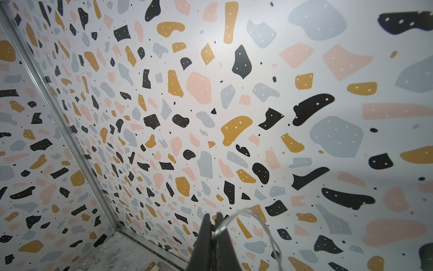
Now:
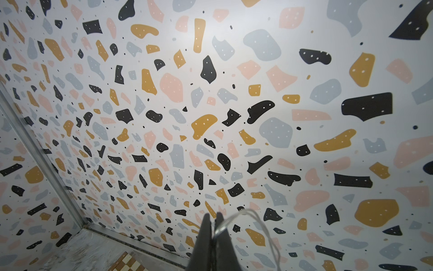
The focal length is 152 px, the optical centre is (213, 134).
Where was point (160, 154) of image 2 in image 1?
[187, 162]
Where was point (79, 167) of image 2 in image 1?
[112, 172]
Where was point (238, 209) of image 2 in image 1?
[278, 231]
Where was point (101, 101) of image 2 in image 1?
[131, 107]
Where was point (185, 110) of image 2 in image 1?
[213, 112]
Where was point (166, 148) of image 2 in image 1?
[193, 155]
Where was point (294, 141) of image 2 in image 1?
[365, 148]
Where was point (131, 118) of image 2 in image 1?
[158, 124]
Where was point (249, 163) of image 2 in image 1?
[295, 176]
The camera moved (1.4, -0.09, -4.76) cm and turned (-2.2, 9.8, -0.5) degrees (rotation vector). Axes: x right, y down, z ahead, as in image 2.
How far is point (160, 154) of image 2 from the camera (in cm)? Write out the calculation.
Same point in image 1: (187, 162)
Lens distortion: small
Without the rotation = (187, 162) rotated by (2.2, -9.8, 0.5) degrees = (159, 157)
Parallax in y = 157 - 154 = 3 px, too small to triangulate
Depth by eye ≈ 41.7 cm
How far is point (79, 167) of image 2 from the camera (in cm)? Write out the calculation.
Same point in image 1: (112, 172)
Lens distortion: small
Without the rotation = (112, 172) rotated by (2.2, -9.8, 0.5) degrees = (70, 170)
Parallax in x = 70 - 79 = -9 px, too small to triangulate
Depth by eye ≈ 59.7 cm
